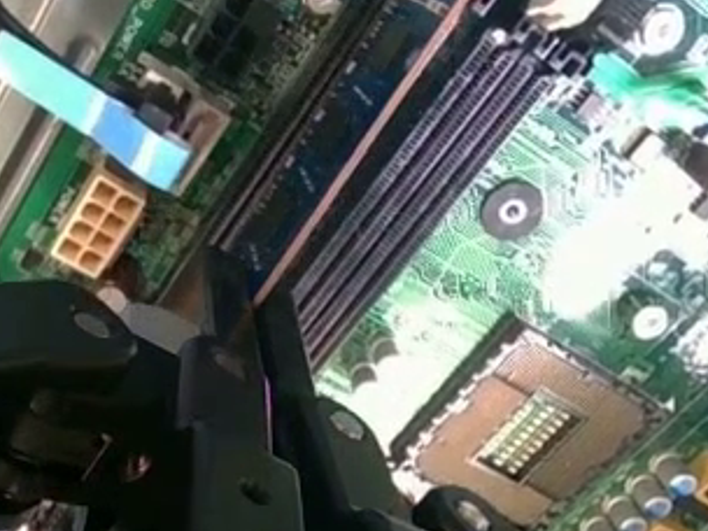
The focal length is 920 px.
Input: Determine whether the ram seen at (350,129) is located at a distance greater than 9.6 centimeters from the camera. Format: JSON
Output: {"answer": true}
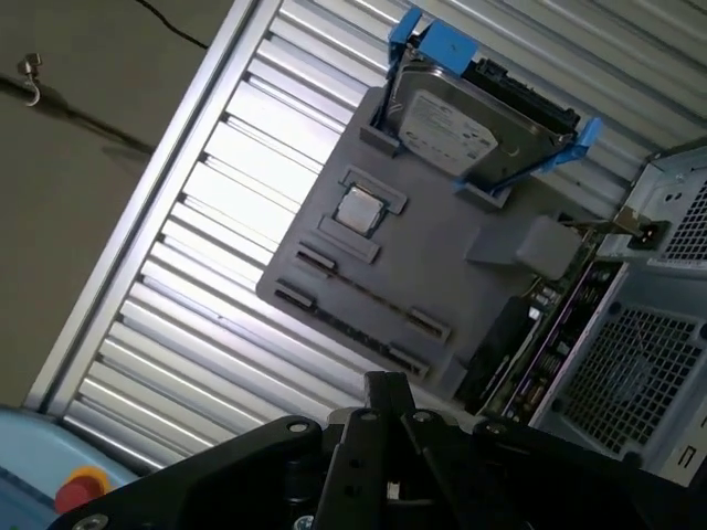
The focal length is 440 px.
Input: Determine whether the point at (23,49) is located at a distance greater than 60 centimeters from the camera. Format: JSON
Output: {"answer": true}
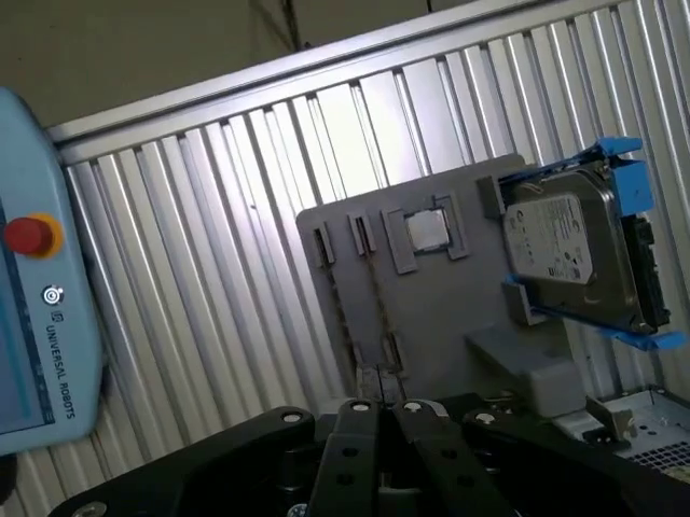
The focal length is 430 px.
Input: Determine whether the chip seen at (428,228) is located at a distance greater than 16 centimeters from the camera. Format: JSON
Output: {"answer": true}
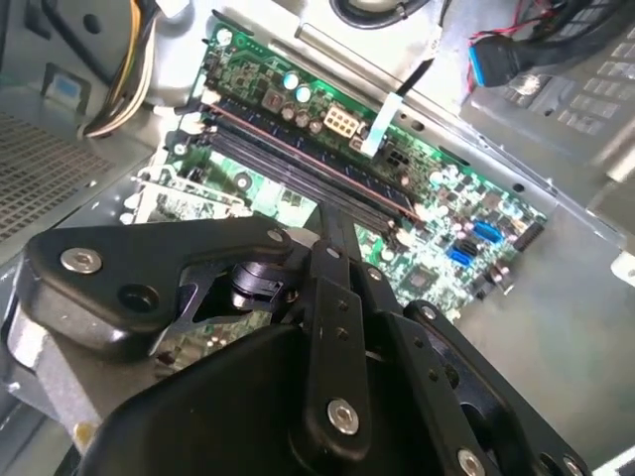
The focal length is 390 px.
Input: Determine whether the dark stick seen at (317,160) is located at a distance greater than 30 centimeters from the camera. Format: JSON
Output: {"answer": false}
